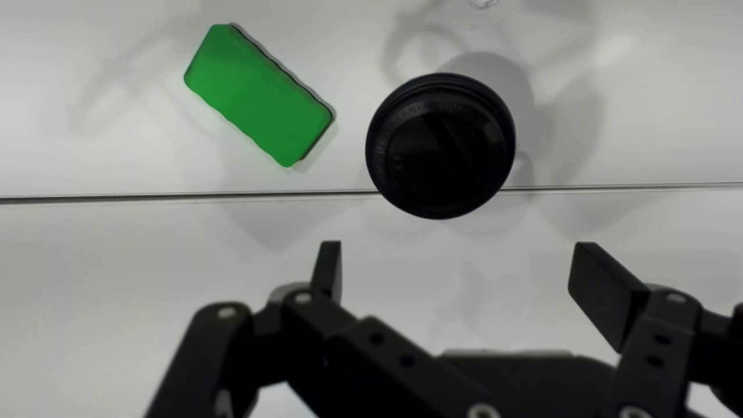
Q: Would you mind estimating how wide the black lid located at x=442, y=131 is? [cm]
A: 7.3cm
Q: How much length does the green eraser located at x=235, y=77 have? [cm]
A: 10.6cm
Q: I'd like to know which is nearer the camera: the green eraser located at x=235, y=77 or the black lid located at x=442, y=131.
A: The black lid
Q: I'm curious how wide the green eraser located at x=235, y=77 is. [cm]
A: 5.7cm
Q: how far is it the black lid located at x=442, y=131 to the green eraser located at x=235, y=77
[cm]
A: 18.4cm
